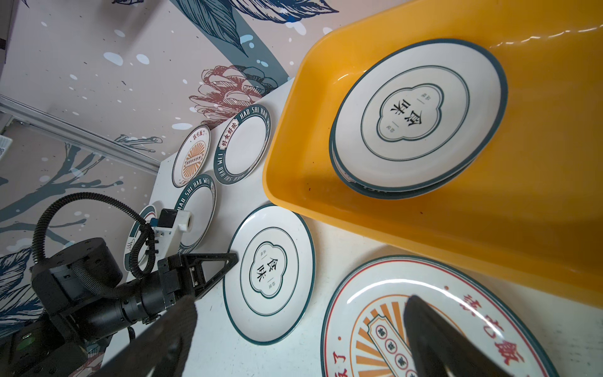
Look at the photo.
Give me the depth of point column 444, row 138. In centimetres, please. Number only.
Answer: 21.5
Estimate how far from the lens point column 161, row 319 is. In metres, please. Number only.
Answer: 0.077
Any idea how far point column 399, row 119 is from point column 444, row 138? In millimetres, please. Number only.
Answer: 56
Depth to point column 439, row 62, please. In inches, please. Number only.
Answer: 9.3
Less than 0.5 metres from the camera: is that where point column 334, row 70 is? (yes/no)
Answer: yes
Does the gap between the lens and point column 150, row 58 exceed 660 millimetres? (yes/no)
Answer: no
